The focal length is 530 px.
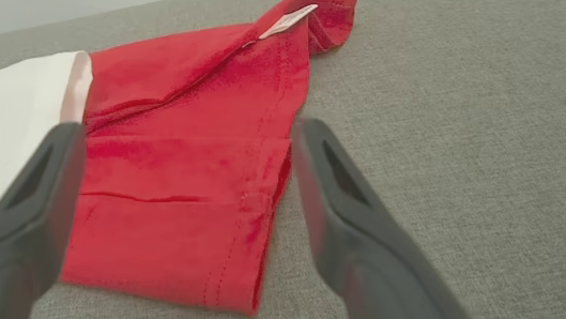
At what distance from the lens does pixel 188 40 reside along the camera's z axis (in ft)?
1.048

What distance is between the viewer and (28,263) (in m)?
0.080

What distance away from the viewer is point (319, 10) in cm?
33.5

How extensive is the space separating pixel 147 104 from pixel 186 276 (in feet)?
0.394

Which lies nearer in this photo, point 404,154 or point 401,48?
point 404,154

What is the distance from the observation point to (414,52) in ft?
1.088

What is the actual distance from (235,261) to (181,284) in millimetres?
23

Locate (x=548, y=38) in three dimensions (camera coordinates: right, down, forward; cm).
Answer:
(15.8, -7.4, 33.5)

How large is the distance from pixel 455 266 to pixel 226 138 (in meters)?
0.116

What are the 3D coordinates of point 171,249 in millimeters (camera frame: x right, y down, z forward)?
(-47, 38, 219)

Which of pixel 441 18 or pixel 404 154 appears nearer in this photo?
pixel 404 154

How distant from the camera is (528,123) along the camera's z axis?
27.4cm

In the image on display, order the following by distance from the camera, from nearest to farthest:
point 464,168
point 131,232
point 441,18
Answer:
point 131,232 < point 464,168 < point 441,18

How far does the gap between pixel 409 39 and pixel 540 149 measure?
0.388ft

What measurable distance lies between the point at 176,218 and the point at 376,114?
0.403 feet

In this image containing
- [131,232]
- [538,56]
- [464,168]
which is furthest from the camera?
[538,56]

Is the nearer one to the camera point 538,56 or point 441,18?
point 538,56

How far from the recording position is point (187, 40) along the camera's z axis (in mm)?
319

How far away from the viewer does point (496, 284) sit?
212mm

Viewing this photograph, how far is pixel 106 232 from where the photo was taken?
8.98 inches

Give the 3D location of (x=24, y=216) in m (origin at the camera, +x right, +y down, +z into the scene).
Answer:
(-0.042, 0.009, 0.081)

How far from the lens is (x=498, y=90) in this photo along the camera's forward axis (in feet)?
0.970

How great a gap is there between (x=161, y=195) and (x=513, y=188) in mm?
155
